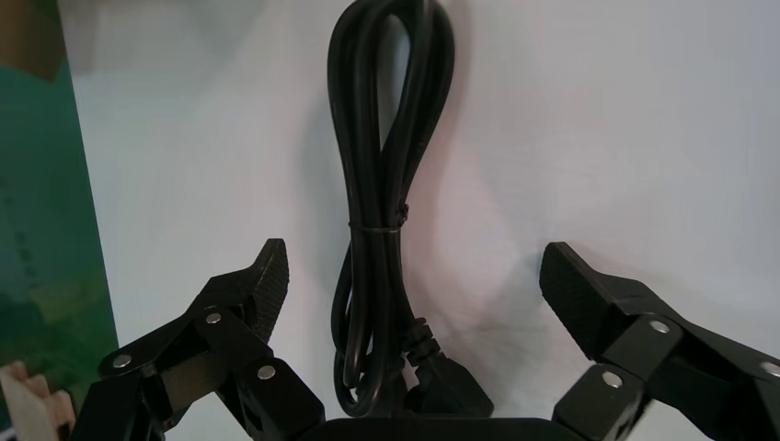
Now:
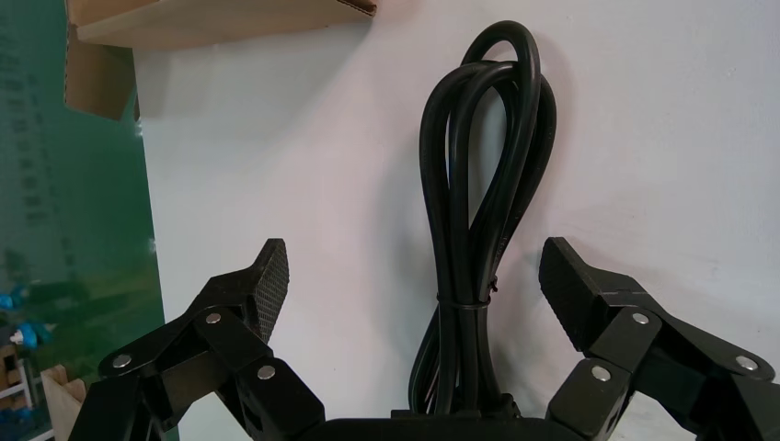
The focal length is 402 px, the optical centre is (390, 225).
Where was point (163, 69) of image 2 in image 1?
[91, 22]
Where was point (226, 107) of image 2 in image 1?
[157, 59]
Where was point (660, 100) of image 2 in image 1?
[543, 25]
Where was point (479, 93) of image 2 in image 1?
[379, 18]
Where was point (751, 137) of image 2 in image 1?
[617, 55]
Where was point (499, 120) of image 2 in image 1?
[407, 54]
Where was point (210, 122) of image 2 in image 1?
[142, 75]
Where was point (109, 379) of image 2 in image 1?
on the gripper
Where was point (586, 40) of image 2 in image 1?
out of view
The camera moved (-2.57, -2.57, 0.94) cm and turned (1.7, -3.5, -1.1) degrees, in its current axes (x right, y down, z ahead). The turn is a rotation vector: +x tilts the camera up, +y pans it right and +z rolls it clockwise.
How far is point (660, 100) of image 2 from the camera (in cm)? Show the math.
Same point in image 1: (543, 25)
Lens distortion: small
Corrected for the turn = (543, 25) rotated by (-1.7, 3.5, 1.1) degrees = (573, 38)
Shift in x = 573 - 660 = -87 px
Pixels from centre = 573 - 390 = 183 px
Depth = (focal length · move right - pixels from centre · move ahead) / shift = (402 · (-2.57) - 183 · 0.94) / (-87) = (-1033.14 - 172.02) / (-87) = -1205.16 / (-87) = 13.9 cm
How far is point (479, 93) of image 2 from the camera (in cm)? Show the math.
Same point in image 1: (379, 18)
Lens distortion: small
Corrected for the turn = (379, 18) rotated by (-1.7, 3.5, 1.1) degrees = (407, 33)
Shift in x = 407 - 479 = -72 px
Pixels from centre = 407 - 390 = 17 px
Depth = (focal length · move right - pixels from centre · move ahead) / shift = (402 · (-2.57) - 17 · 0.94) / (-72) = (-1033.14 - 15.98) / (-72) = -1049.12 / (-72) = 14.6 cm
